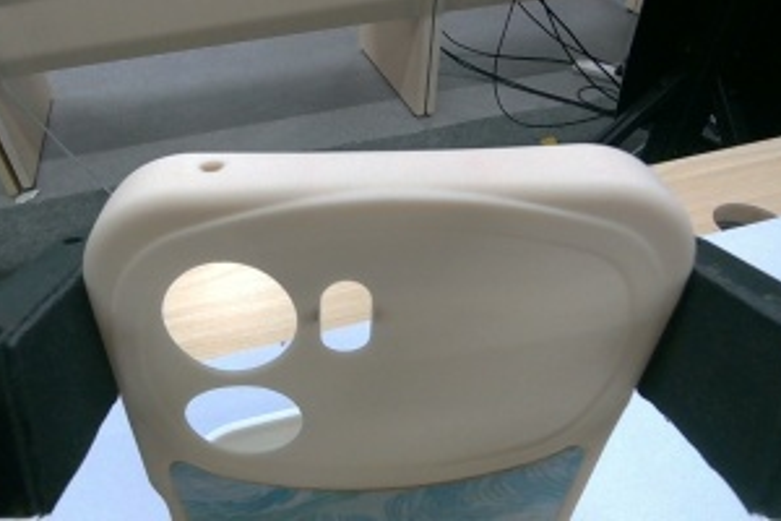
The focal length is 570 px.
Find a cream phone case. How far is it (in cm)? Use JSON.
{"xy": [451, 248], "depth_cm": 7.3}
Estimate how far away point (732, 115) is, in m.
1.235
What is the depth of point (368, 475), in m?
0.092
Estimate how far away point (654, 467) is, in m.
0.257
